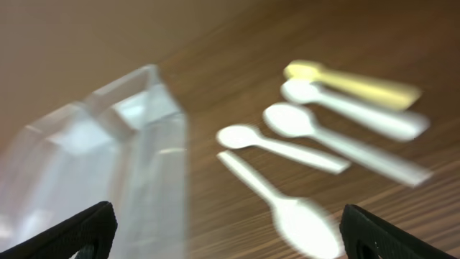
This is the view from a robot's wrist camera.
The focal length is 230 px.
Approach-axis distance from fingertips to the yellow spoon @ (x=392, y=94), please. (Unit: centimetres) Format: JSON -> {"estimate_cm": 17.3}
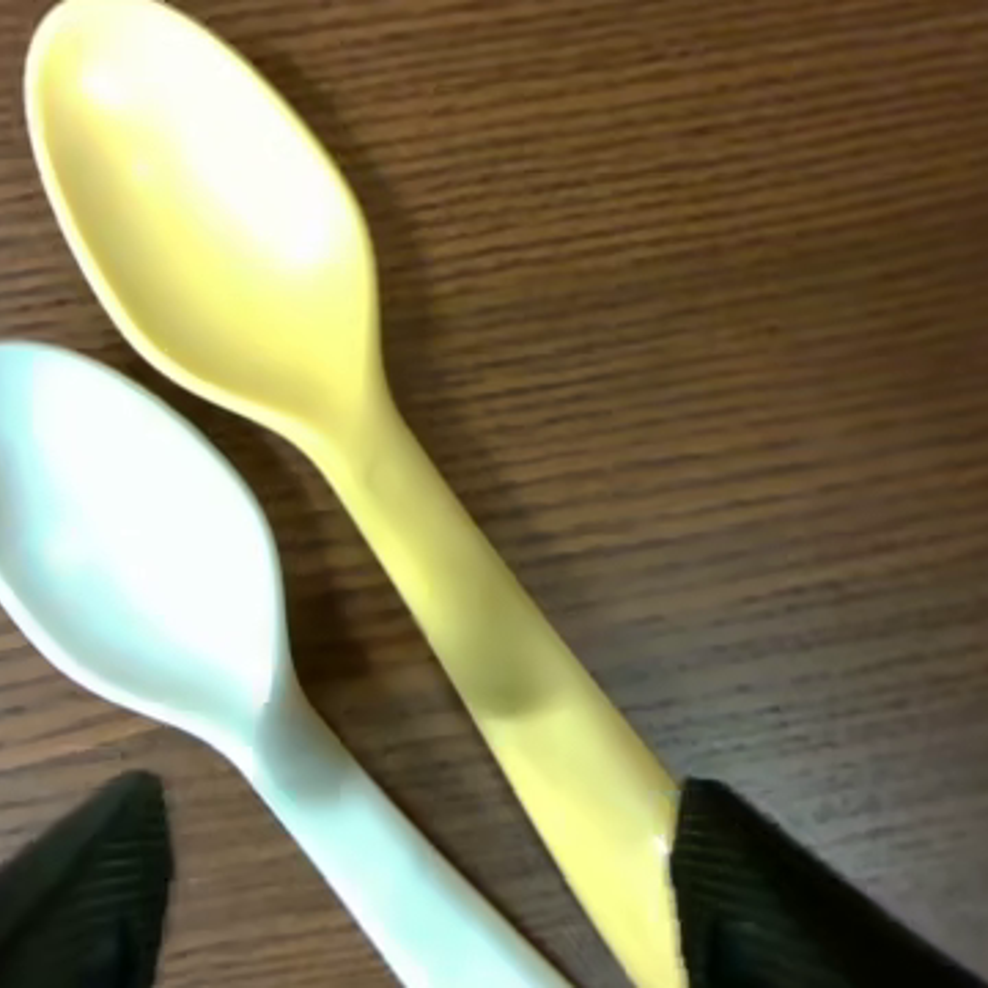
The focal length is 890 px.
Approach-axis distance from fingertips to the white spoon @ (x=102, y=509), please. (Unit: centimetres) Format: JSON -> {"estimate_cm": 3.2}
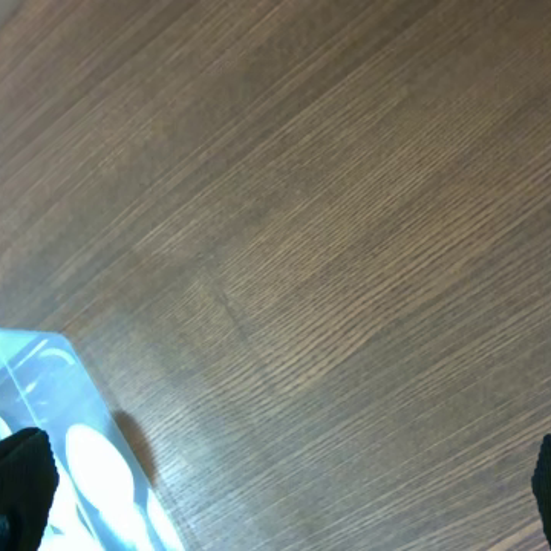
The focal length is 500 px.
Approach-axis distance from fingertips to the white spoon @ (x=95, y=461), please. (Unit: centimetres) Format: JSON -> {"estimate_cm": 16.0}
